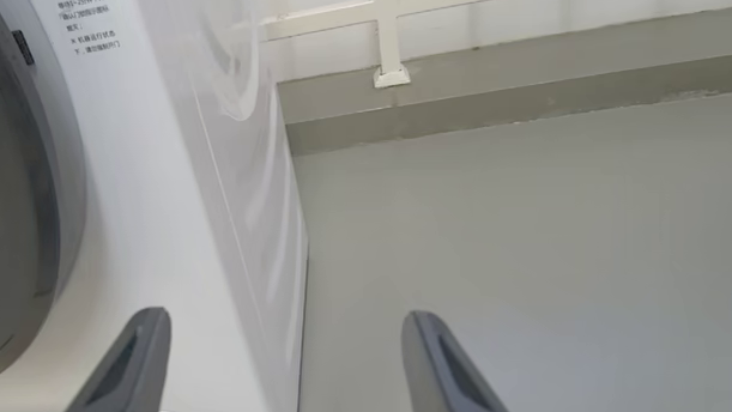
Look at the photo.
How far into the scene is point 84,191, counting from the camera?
Roughly 37.3 cm.
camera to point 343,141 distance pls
Roughly 121.9 cm.
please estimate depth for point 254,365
Roughly 48.1 cm.
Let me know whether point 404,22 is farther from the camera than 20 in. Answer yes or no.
Yes.
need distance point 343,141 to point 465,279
Roughly 48.9 cm.
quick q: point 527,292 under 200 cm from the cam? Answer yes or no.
Yes.
